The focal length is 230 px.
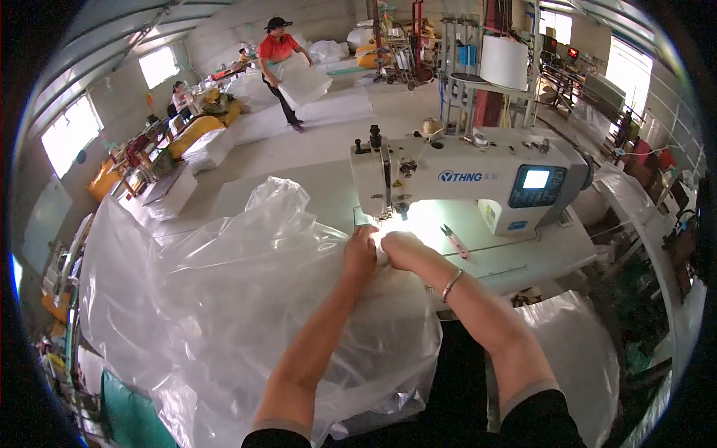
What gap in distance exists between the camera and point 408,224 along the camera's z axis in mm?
528

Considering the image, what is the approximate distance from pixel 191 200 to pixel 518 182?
2.556 meters

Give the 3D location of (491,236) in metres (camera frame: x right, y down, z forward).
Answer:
(0.300, 0.021, 0.473)

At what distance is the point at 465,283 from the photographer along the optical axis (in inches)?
12.45

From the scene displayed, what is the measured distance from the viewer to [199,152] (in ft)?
6.386

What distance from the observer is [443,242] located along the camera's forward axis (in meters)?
0.482

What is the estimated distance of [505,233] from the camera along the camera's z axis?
1.542 feet

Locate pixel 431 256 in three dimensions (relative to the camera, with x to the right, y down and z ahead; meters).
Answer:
(0.118, 0.049, 0.375)

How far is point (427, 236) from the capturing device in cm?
49.9

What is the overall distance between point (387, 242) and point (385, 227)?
8.7 centimetres

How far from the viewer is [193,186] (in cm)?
191.6

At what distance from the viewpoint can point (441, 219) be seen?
1.745 feet

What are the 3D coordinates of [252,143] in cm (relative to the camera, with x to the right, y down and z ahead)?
(-117.9, -90.8, 214.5)

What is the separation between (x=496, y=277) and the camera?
416 millimetres
